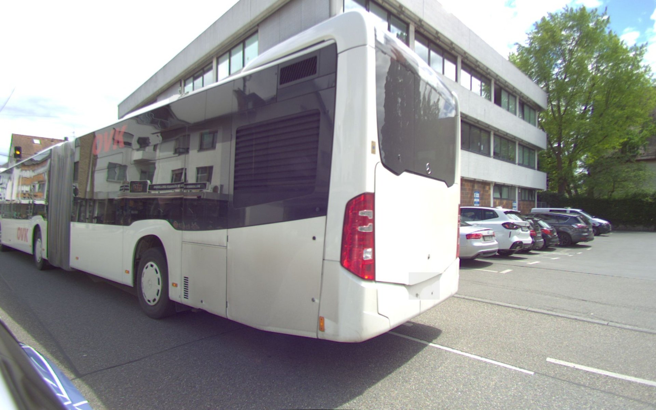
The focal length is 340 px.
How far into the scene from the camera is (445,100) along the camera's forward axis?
222 centimetres

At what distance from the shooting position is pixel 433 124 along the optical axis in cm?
226

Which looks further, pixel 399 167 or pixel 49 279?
pixel 49 279

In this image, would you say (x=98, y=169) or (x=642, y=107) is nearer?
(x=98, y=169)

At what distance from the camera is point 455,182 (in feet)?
7.20

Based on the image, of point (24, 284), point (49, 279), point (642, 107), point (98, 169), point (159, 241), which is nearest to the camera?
point (159, 241)

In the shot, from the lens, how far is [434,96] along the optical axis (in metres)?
2.24

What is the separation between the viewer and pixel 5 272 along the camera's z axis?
26.0 ft

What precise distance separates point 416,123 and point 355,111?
61cm

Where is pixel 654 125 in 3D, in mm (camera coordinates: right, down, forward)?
(40875, -9350, 42033)

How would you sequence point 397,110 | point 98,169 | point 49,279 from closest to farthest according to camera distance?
point 397,110
point 98,169
point 49,279

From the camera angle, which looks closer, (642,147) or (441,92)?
(441,92)

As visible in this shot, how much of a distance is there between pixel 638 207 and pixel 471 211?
38.0m

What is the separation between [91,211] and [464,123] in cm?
628

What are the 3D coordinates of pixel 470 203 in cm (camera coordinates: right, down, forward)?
(95, 0, 219)

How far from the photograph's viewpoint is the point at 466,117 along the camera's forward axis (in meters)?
2.15

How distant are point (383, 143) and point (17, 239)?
1182 cm

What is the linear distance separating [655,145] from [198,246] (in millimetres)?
60746

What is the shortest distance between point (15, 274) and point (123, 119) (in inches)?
205

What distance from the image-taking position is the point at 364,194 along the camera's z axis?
8.41 feet

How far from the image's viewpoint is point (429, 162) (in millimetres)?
2258

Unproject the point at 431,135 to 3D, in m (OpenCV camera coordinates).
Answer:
(0.72, -0.44, 2.25)

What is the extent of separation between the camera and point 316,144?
2.99m
